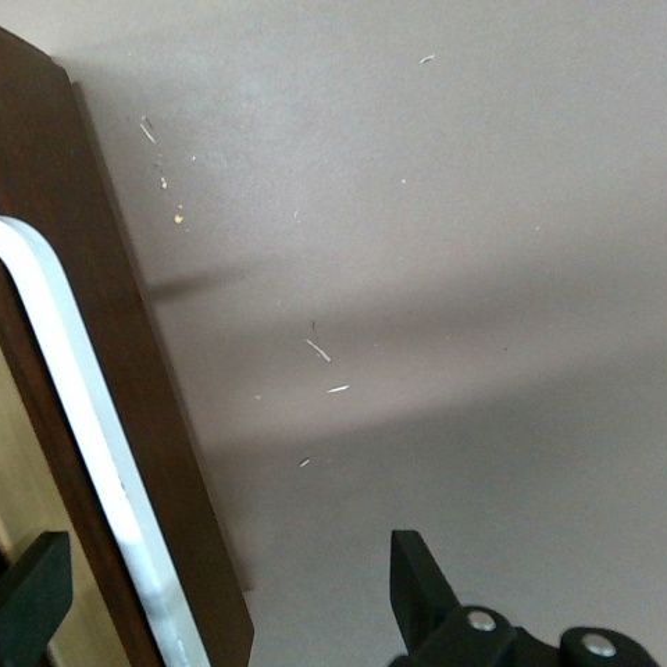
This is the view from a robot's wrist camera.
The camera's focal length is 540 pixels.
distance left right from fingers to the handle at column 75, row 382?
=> Around 3.8 cm to the left.
